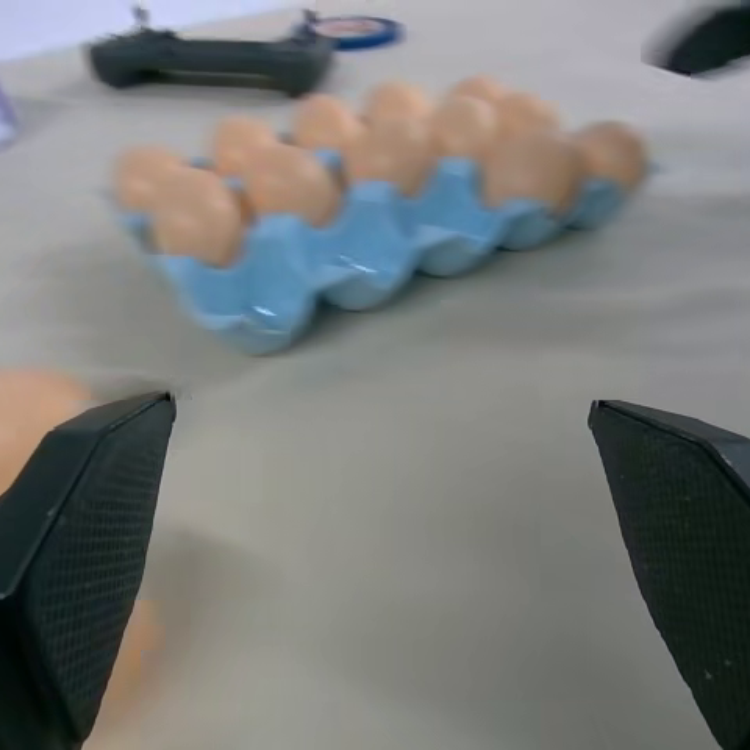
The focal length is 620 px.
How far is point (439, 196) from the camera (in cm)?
26.5
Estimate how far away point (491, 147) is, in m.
0.28
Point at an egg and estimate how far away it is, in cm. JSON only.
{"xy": [536, 164], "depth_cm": 27.8}
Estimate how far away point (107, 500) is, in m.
0.07
